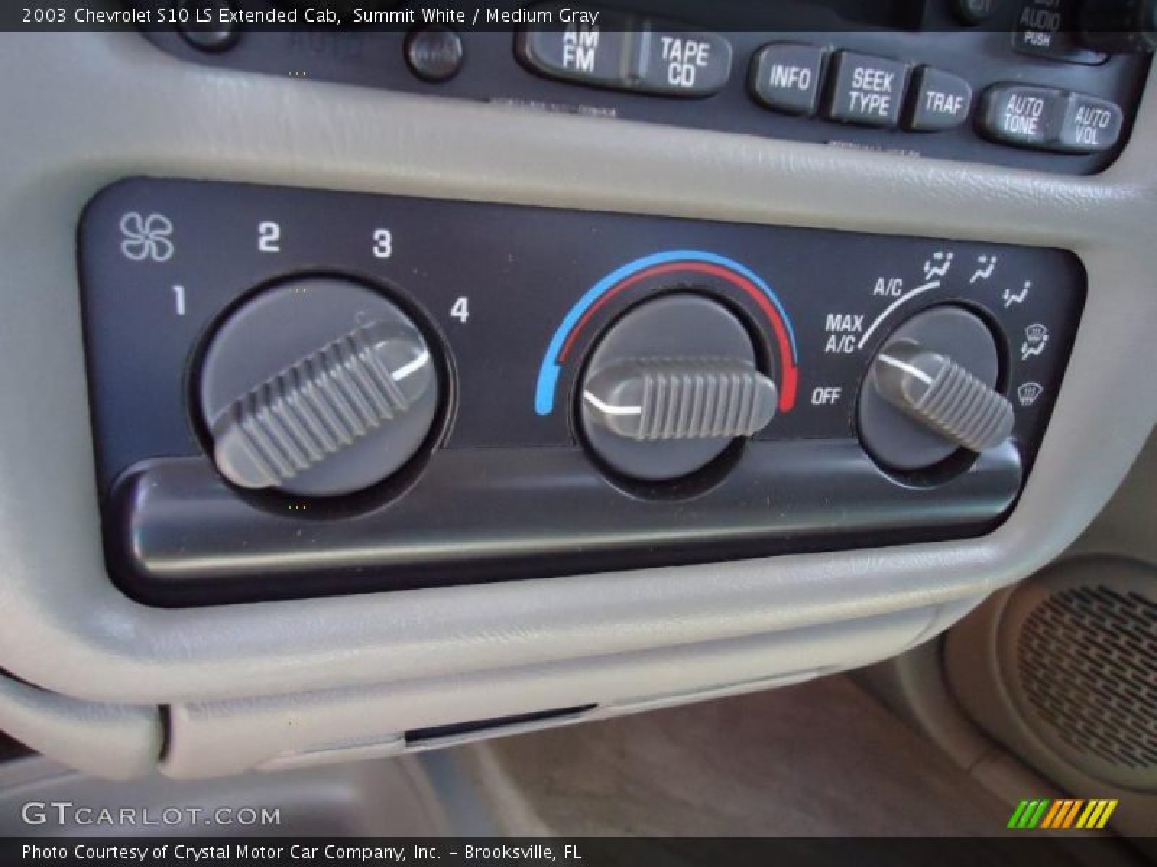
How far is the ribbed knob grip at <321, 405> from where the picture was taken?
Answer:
25.7 cm
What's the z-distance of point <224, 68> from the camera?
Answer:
23.9 cm
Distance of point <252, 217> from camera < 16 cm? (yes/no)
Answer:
no
